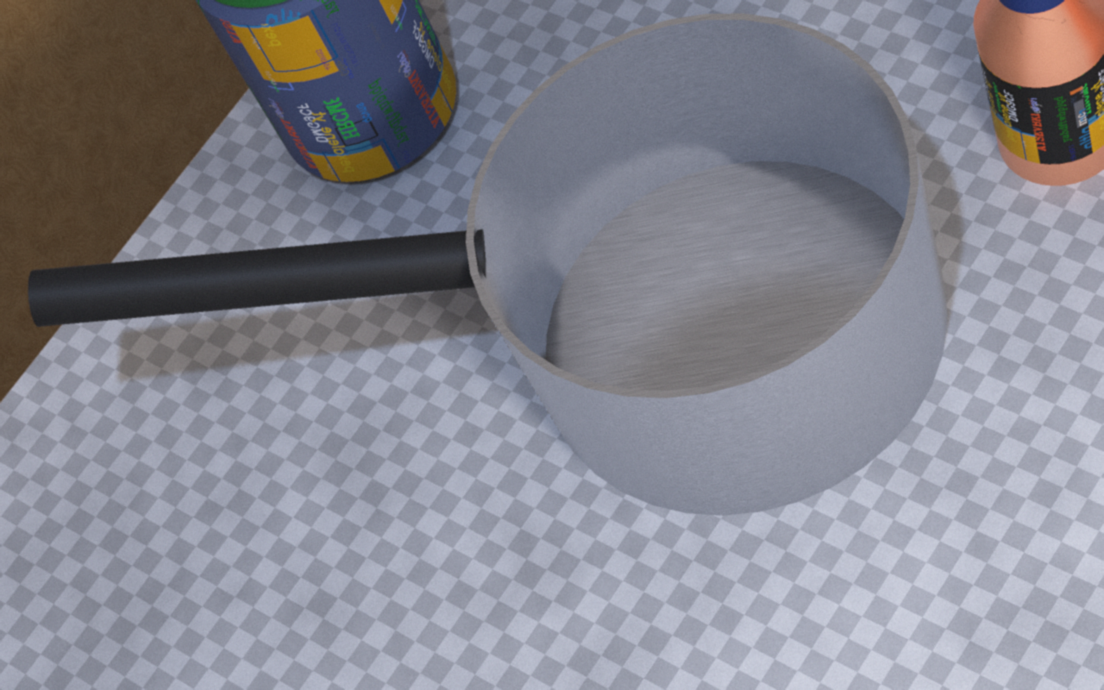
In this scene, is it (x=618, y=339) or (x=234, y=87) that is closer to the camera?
(x=618, y=339)

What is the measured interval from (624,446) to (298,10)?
8.73 inches

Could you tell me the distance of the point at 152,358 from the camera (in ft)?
3.484

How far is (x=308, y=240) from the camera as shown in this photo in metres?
1.072

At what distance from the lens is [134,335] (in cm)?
107.1

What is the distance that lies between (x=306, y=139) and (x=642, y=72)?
0.530ft

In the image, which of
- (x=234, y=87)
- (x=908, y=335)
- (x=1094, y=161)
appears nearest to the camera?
(x=908, y=335)

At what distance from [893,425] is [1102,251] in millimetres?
111

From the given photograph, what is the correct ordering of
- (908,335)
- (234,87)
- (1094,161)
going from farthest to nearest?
(234,87) > (1094,161) > (908,335)

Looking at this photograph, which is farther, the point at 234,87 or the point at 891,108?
the point at 234,87

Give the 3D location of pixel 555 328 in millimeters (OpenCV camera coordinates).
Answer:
(1, -7, 1009)

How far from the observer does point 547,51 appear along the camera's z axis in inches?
42.97

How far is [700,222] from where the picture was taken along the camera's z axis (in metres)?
1.016

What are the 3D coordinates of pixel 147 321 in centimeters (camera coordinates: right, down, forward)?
(-17.5, -1.0, 107.3)

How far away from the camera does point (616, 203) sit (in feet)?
3.362

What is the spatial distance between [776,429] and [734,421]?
0.020 meters

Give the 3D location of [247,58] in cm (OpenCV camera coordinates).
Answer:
(-12.4, -11.7, 101.1)

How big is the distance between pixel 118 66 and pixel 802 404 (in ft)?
2.235

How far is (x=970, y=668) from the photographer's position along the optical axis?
88.8 centimetres

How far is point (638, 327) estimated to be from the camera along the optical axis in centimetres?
99.8

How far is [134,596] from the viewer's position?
3.284 ft

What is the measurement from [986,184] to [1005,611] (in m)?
0.188
